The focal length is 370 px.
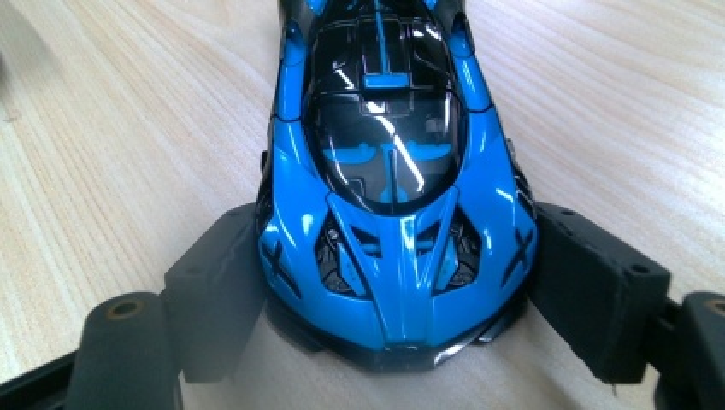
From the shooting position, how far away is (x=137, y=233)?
0.373 ft

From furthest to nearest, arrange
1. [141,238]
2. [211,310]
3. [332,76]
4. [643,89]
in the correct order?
[643,89] > [141,238] > [332,76] > [211,310]

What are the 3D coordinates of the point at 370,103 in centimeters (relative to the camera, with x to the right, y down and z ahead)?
(0.2, -2.3, 8.4)

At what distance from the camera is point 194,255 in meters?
0.067

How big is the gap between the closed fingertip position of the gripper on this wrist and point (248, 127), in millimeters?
64

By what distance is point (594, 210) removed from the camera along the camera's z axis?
115 millimetres

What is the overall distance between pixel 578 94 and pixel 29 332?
19.2 cm

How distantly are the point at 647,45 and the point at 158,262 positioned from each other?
20.2 cm

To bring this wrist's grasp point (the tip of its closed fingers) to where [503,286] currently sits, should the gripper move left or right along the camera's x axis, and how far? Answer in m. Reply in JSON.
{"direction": "right", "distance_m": 0.020}

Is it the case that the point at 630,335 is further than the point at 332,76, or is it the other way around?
the point at 332,76

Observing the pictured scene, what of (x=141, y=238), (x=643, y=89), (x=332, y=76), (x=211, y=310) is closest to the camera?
(x=211, y=310)

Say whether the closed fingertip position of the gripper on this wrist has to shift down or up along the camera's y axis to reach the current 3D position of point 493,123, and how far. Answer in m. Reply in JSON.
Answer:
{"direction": "up", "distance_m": 0.026}

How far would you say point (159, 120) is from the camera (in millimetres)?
136

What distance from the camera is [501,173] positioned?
8.1 centimetres

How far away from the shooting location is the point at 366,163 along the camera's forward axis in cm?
8.1

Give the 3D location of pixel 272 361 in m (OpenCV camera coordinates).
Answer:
(-0.023, 0.040, 0.095)

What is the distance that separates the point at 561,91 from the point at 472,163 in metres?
0.085

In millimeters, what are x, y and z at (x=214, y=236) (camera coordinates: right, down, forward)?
(-29, 6, 74)

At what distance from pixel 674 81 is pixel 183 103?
0.619 ft

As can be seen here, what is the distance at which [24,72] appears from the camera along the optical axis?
0.495ft

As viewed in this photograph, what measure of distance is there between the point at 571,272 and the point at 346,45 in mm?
71

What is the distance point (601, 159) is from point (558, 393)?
3.06 inches

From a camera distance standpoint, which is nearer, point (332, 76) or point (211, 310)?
point (211, 310)

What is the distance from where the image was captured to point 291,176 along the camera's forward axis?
0.080 meters

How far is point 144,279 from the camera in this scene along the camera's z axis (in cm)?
10.6

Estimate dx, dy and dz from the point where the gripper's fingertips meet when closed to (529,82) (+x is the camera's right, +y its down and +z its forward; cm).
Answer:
(5.6, -5.4, 3.1)

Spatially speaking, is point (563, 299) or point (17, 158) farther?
point (17, 158)
